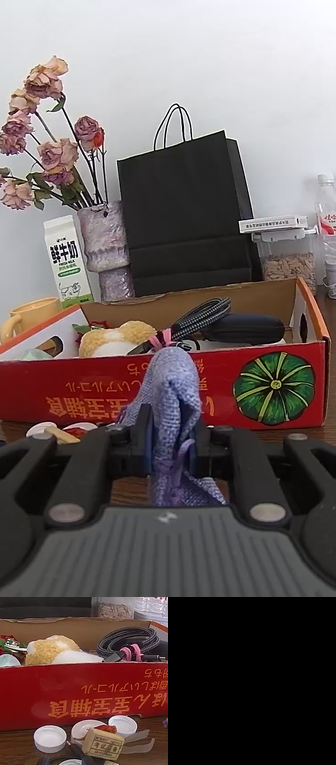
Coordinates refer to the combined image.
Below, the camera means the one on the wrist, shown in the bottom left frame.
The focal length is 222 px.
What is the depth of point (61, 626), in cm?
38.7
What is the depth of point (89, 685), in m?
0.202
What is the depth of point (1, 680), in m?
0.183
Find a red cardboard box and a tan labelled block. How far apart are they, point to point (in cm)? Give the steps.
Red cardboard box: at (97, 699), depth ≈ 21.4 cm
Tan labelled block: at (103, 746), depth ≈ 18.0 cm
Offset in the image plane ≈ 4.0 cm
Depth offset = 21.4 - 18.0 = 3.4 cm
Straight-line distance = sqrt(offset in the image plane^2 + depth offset^2) = sqrt(4.0^2 + 3.4^2) = 5.2 cm
